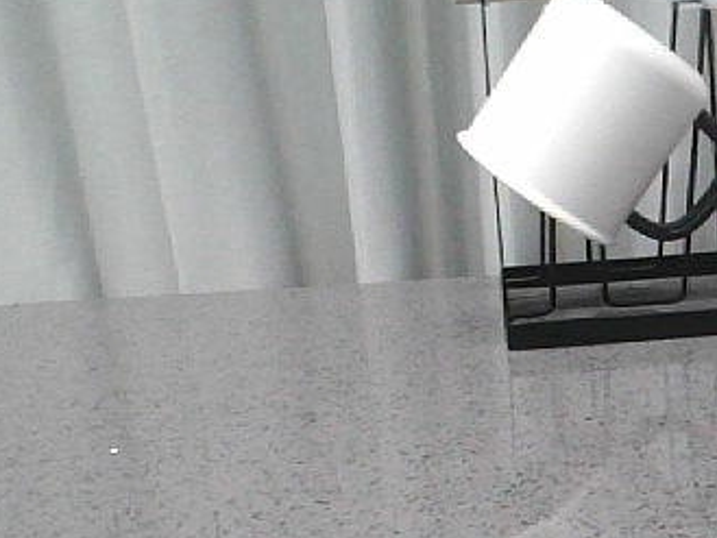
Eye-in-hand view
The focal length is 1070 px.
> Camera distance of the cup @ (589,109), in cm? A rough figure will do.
It's about 48 cm away.
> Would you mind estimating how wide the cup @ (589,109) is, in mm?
I'd say 86 mm.
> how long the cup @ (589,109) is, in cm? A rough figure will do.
Somewhere around 12 cm.
